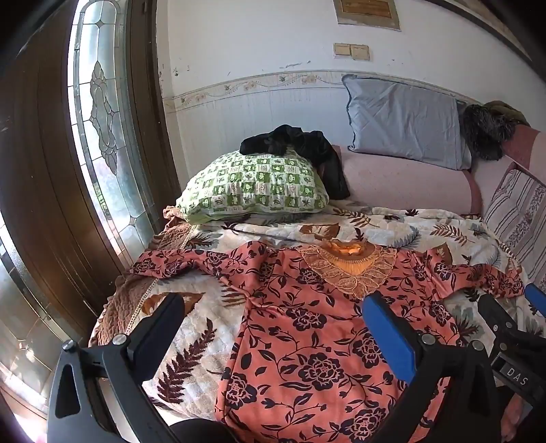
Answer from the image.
Input: Check if the point at (160,272) is closer to camera than the point at (339,318). (Y/N)
Output: N
Input: what depth is the point at (269,112) at
Output: 36.7 inches
Input: In terms of distance from the camera, by what margin does the point at (351,118) exceed the point at (187,305)?
Output: 13.1 inches
Input: Is the point at (127,122) nearer to the point the photo was taken from than the point at (203,375)? (Y/N)
Output: N
Input: Measure the straight-line distance from the point at (351,118) to the point at (160,272).
Output: 36.6 inches
